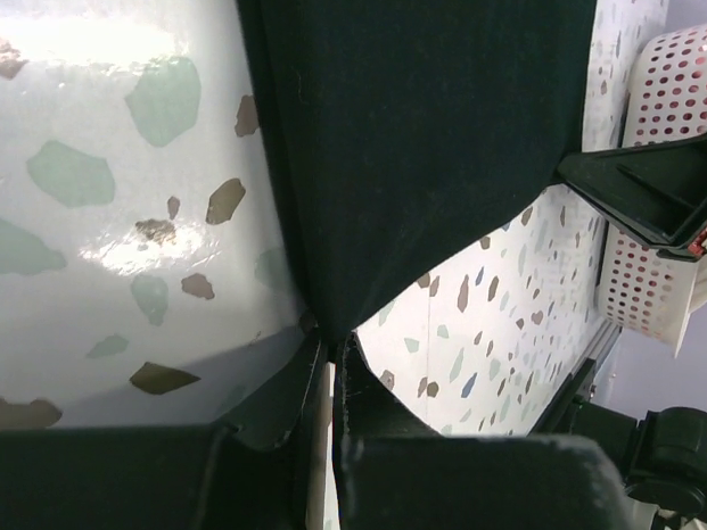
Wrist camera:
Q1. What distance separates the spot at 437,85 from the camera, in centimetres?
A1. 16.2

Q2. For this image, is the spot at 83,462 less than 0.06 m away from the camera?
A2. Yes.

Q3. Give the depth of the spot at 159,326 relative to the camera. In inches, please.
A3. 4.3

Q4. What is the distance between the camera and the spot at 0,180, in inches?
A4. 3.1

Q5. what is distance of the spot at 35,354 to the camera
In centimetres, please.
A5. 8.9

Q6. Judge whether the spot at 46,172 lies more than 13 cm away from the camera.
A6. No.

